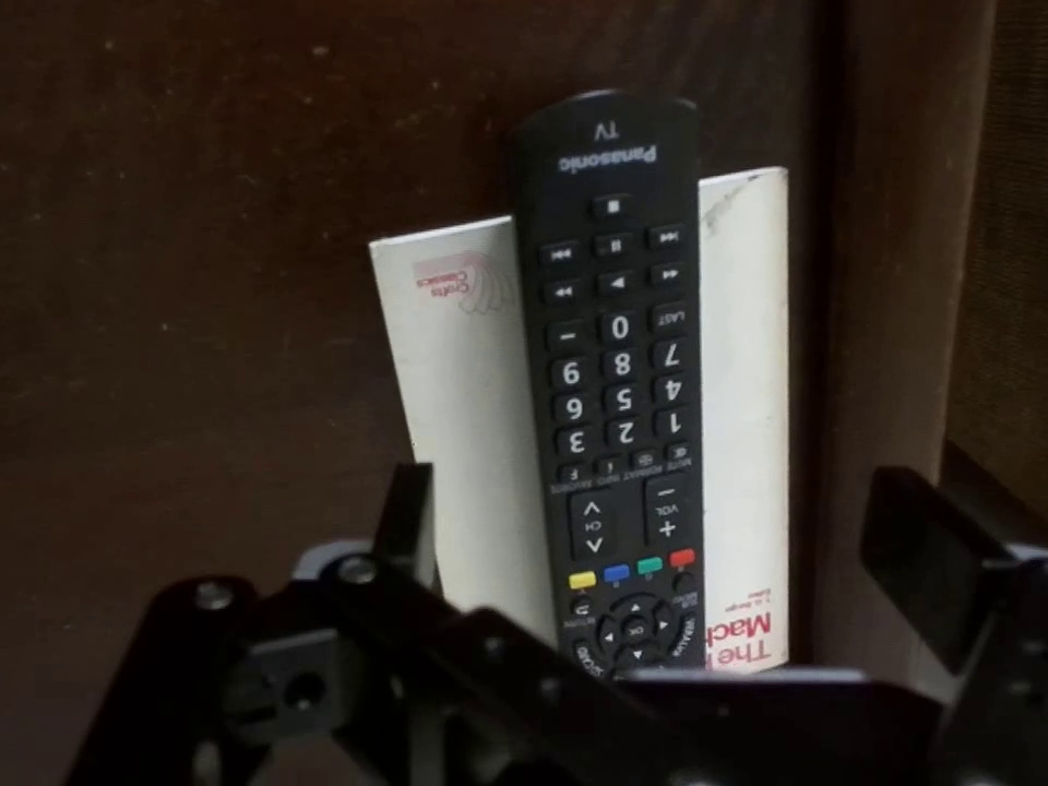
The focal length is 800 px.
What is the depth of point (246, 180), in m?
0.211
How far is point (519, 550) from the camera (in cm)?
26.3
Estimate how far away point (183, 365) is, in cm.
22.5
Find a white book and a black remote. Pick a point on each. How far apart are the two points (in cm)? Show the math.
White book: at (442, 269), depth ≈ 22.5 cm
Black remote: at (603, 167), depth ≈ 19.9 cm
Difference across the image ≈ 4.6 cm
Depth difference = 22.5 − 19.9 = 2.6 cm
Distance = √(difference across the image² + depth difference²) = √(4.6² + 2.6²) = 5.3 cm
